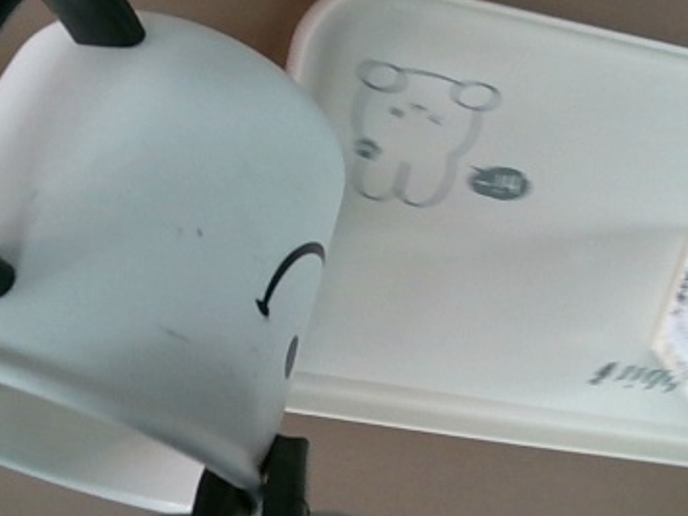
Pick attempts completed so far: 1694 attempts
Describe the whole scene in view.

A pale, cream-white tray with a simple cartoon animal outline and some dark printing lies on a brown surface. A large, smooth whitish object with a curved black line on it fills much of the left side, with black parts at its edges. Part of a light-colored item with markings shows at the right edge.

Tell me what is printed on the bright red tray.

The tray is cream-white, not red; it has a cartoon animal outline and dark printing.

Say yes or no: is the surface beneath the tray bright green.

No, it is brown.

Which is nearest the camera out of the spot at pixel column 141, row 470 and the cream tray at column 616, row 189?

spot at pixel column 141, row 470

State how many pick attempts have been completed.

1694 attempts

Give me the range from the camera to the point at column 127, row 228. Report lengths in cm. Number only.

12.9

